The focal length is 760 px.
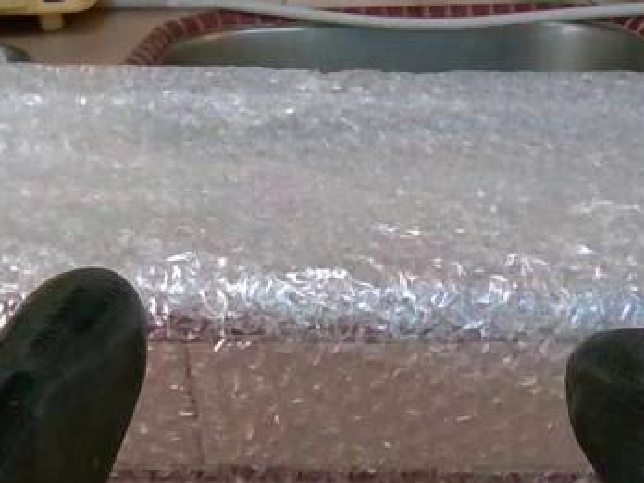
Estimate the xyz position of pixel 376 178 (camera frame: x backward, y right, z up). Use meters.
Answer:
(-0.292, 0.021, 0.024)

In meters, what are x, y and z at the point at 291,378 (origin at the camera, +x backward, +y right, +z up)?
(-0.256, -0.011, -0.048)

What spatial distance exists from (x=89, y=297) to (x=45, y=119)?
0.260m

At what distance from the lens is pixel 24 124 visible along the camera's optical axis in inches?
12.93

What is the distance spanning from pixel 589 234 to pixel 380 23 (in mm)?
469

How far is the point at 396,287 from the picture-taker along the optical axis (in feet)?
0.795

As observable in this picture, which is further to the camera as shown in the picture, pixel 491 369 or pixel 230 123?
pixel 230 123

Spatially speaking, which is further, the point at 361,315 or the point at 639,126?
the point at 639,126

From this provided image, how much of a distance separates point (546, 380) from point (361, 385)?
0.202 ft

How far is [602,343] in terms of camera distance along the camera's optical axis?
0.098m

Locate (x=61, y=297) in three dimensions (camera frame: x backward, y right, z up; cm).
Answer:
(-9.4, -3.3, -0.7)

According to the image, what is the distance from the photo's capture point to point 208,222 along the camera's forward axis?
0.272 m

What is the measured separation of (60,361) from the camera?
3.13 inches

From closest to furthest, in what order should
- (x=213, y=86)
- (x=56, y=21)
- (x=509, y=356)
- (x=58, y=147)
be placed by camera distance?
(x=509, y=356)
(x=58, y=147)
(x=213, y=86)
(x=56, y=21)

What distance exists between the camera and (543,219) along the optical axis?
262mm

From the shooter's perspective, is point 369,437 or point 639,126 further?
point 639,126

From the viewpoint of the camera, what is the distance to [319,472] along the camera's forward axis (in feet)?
0.907

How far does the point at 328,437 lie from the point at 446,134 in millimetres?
137

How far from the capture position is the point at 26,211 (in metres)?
0.281

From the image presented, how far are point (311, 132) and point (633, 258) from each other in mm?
140

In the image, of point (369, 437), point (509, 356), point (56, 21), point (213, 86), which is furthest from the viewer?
point (56, 21)

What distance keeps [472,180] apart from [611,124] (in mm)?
80

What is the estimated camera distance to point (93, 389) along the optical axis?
86 mm
